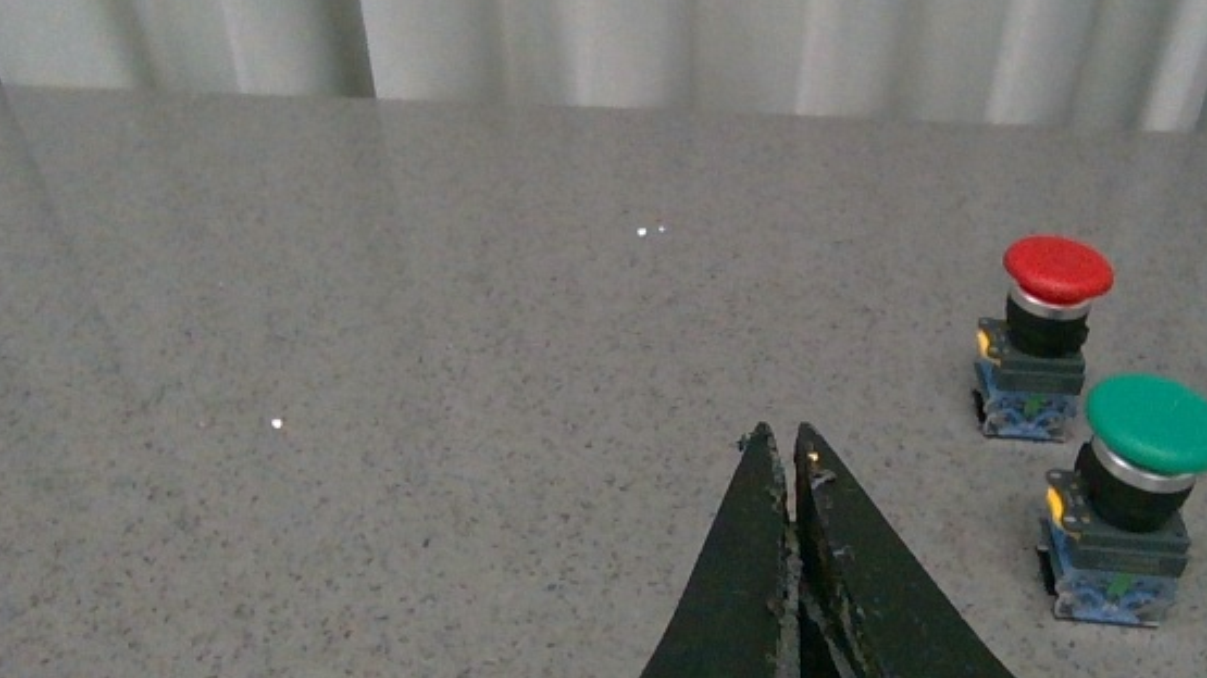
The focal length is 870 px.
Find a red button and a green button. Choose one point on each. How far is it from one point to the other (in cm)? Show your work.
Red button: at (1060, 270), depth: about 31.2 cm
Green button: at (1155, 422), depth: about 23.4 cm
Gap in the image plane: about 4.1 cm
Depth gap = 31.2 - 23.4 = 7.8 cm
Straight-line distance = sqrt(gap in the image plane^2 + depth gap^2) = sqrt(4.1^2 + 7.8^2) = 8.8 cm
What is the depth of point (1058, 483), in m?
0.264
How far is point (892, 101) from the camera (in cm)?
65.0
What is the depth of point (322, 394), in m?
0.356
